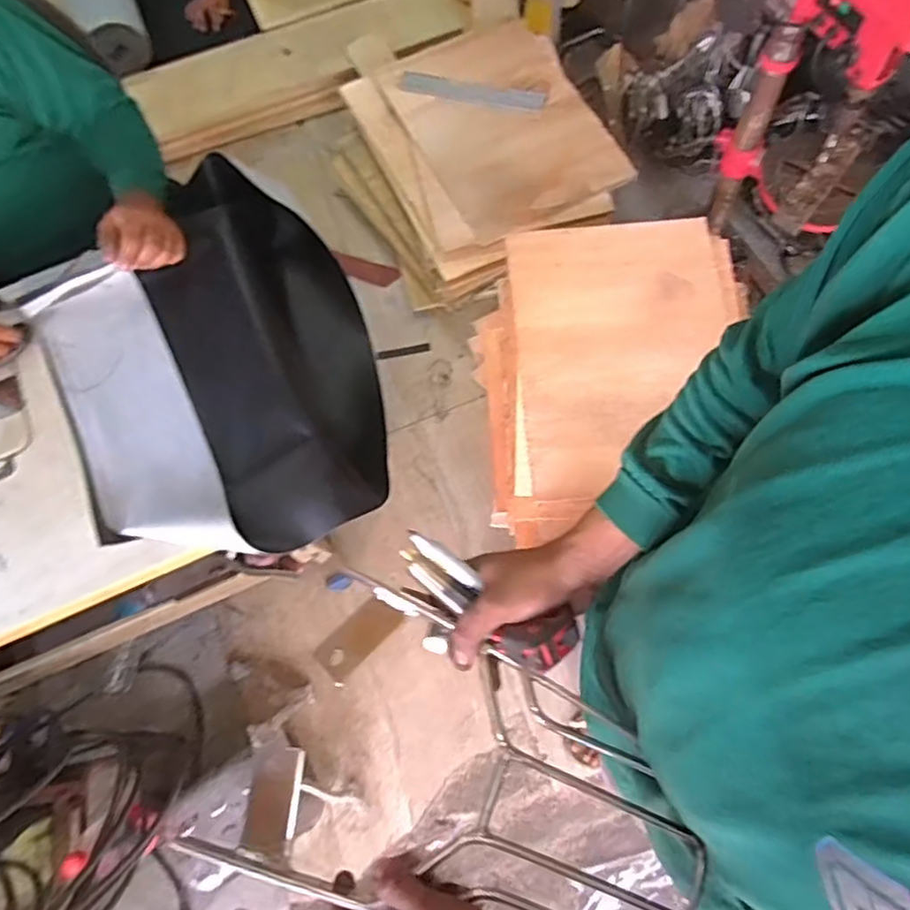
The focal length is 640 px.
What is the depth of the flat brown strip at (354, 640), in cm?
54.9
